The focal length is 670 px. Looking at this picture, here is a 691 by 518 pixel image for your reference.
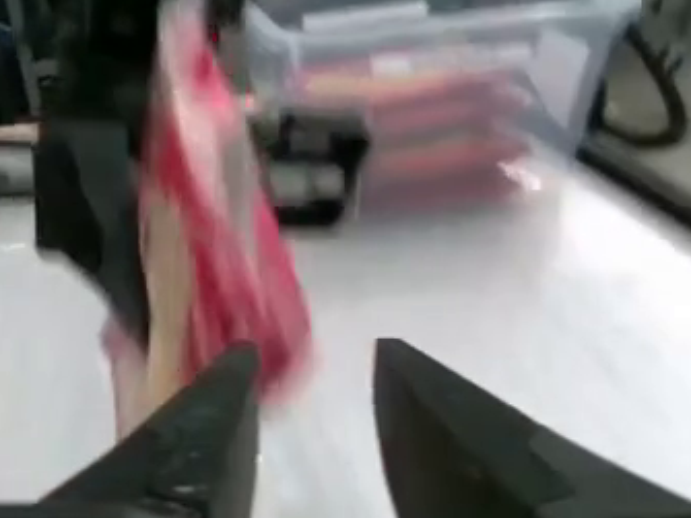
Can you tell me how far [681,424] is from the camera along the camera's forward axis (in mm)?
339

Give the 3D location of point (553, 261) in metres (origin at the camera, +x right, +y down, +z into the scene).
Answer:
(0.131, 0.001, 0.452)

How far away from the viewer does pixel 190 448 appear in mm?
67

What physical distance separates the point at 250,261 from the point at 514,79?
1.145 ft

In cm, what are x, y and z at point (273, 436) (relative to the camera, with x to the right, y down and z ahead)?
(-3.6, 8.5, 31.8)

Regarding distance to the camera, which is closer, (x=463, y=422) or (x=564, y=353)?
(x=463, y=422)

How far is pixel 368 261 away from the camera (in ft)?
1.462

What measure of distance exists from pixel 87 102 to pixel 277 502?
0.184 meters

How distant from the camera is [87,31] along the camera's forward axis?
0.201m

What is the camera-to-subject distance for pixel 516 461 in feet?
0.225

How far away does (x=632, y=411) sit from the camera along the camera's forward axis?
34.4 centimetres

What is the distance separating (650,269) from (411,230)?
15.0cm

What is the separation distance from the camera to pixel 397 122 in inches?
17.20

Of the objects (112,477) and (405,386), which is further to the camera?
(405,386)

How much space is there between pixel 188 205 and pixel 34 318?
0.922 feet

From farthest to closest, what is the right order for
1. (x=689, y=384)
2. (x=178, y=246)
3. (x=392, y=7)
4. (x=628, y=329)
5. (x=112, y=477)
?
(x=392, y=7) → (x=628, y=329) → (x=689, y=384) → (x=178, y=246) → (x=112, y=477)

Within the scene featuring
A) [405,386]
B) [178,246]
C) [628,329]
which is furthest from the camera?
[628,329]

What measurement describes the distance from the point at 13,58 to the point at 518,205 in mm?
2336

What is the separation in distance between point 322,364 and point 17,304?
196 millimetres

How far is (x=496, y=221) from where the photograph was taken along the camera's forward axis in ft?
1.615

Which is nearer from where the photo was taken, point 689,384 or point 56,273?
point 689,384

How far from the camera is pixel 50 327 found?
37.5 cm

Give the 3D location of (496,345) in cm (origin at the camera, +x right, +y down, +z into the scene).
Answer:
(8.0, 4.7, 38.0)
